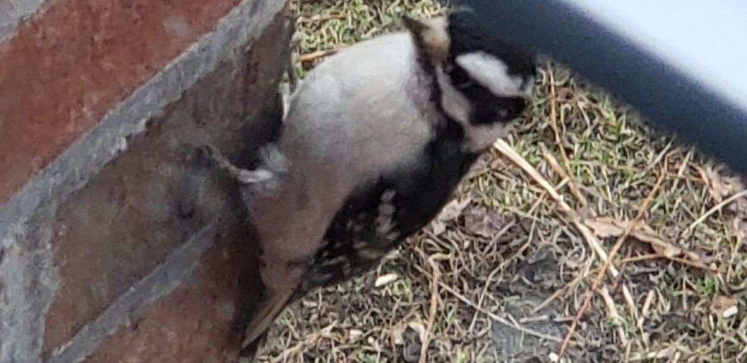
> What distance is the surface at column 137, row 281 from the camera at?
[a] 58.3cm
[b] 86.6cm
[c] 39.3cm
[a] 58.3cm
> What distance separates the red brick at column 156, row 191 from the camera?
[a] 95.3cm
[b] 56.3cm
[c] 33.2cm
[b] 56.3cm
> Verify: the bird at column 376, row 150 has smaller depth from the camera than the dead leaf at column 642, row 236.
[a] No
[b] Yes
[b] Yes
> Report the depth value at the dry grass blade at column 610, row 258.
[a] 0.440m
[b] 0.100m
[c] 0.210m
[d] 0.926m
[d] 0.926m
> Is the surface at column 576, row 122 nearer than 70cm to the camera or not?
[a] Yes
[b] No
[b] No
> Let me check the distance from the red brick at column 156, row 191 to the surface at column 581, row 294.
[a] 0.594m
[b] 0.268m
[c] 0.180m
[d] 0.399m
[d] 0.399m
